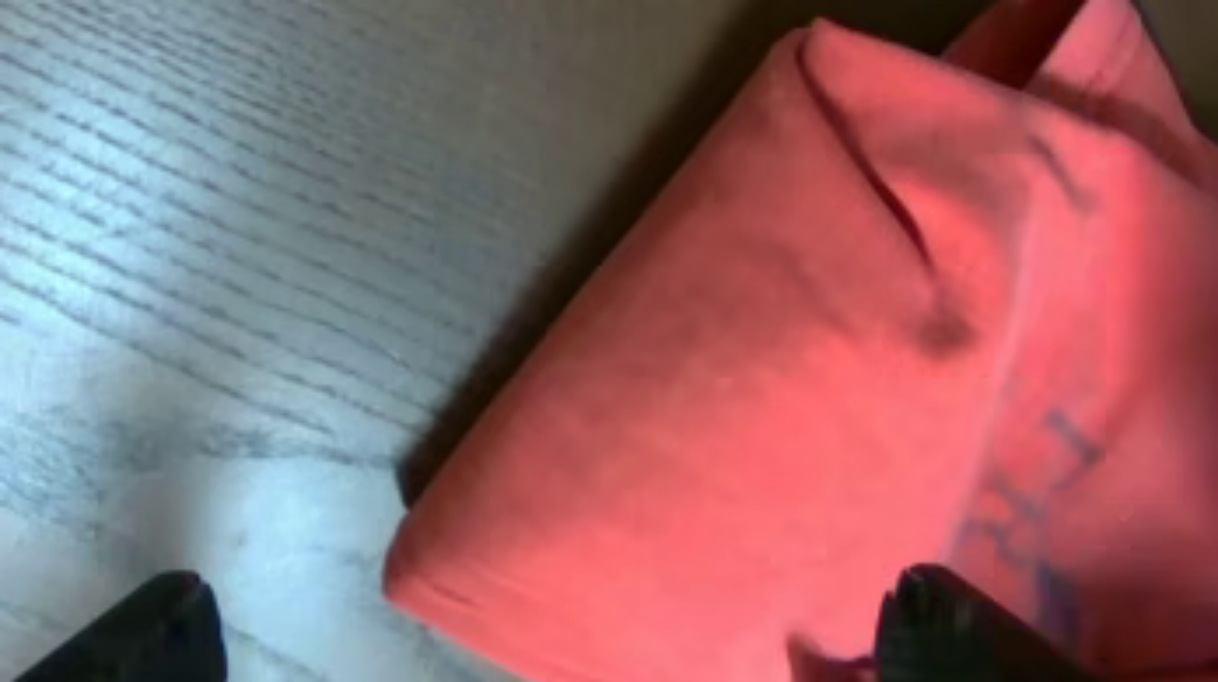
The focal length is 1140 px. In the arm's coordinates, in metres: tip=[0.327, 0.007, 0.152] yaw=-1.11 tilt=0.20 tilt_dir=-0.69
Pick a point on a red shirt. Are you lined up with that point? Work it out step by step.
Red shirt: at (964, 400)
Going straight down, the gripper lands at: (415, 105)
Offset right in the image ≈ 0.107 m
Offset up in the image ≈ -0.051 m
Image right, in the arm's axes = (cos(yaw), sin(yaw)) = (cos(-1.11), sin(-1.11)) = (0.445, -0.896)
Image up, in the arm's axes = (-sin(yaw), cos(yaw)) = (0.896, 0.445)
Move = offset right × image right + offset up × image up = 0.107 × (0.445, -0.896) + (-0.051) × (0.896, 0.445) = (0.002, -0.119) m
New position = tip + move = (0.327, 0.007) + (0.002, -0.119) = (0.329, -0.112) m
Distance to move = √(0.002² + (-0.119)²) = 0.119 m
Lined up (within 0.02 m)? 0.119 ≥ 0.02, so no
